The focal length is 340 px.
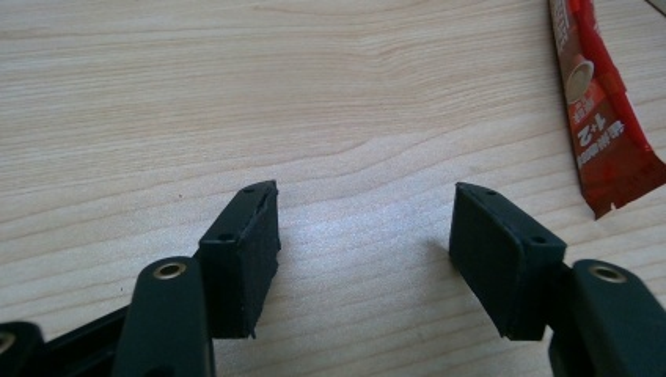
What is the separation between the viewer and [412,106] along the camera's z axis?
0.144m

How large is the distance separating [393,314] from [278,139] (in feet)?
0.250

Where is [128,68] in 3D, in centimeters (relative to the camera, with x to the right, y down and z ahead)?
(-9.1, -5.4, 15.1)

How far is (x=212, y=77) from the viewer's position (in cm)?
14.9

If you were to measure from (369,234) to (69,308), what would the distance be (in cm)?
9.4

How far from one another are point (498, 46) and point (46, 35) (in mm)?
217

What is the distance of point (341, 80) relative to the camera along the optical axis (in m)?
0.150

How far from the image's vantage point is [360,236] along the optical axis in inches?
4.50

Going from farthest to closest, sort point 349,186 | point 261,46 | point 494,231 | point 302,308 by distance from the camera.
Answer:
point 261,46 → point 349,186 → point 302,308 → point 494,231

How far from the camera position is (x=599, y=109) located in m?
0.120

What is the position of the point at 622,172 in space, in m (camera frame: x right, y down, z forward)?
(0.093, -0.005, 0.109)

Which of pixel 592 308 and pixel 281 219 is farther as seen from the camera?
pixel 281 219

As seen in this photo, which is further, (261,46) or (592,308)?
(261,46)

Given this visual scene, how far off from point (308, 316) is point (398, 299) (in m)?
0.028

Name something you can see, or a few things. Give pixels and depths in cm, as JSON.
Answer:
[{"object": "red sachet", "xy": [600, 118], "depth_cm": 11.9}]

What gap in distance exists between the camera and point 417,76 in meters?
0.153

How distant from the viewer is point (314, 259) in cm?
11.0

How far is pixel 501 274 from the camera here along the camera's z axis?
0.241ft
